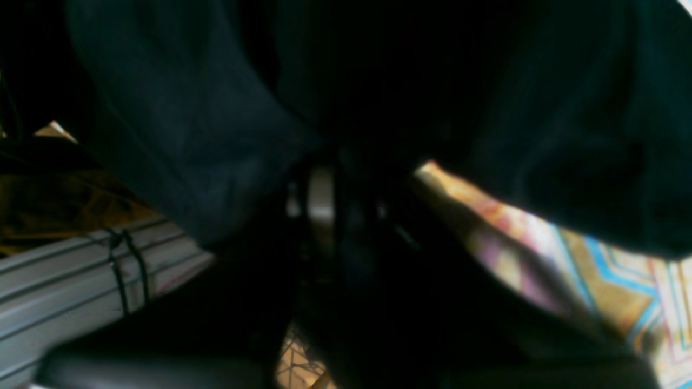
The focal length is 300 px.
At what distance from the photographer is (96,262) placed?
0.216 meters

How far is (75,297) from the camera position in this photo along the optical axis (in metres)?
0.202

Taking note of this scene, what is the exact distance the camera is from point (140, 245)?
0.233 meters

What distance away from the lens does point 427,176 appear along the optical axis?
0.328 ft

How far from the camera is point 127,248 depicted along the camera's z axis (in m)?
0.229

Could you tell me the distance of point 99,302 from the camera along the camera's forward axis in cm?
20.8

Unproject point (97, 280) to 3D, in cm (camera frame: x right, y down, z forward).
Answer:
(-18.0, 6.2, 21.2)

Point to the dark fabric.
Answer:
(189, 135)

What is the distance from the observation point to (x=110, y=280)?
216mm

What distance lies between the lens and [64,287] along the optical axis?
0.201m

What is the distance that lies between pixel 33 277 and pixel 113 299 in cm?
4.9

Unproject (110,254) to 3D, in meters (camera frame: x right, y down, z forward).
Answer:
(-0.178, 0.045, 0.222)
